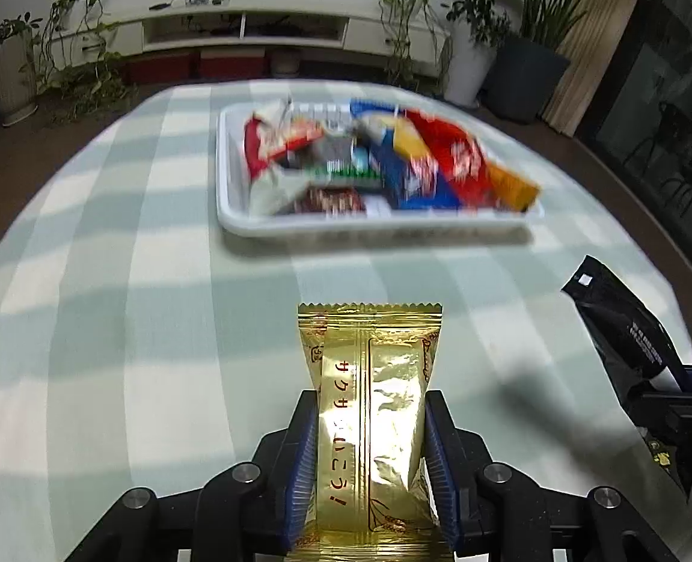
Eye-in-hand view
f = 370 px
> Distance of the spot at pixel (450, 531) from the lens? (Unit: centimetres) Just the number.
6.2
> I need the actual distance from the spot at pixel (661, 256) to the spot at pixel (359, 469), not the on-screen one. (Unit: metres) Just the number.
2.155
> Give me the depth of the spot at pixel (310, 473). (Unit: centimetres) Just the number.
9.1
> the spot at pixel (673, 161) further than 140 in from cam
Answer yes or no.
No.
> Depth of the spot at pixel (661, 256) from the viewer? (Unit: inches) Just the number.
57.1
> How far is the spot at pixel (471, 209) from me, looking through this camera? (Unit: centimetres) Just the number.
31.7
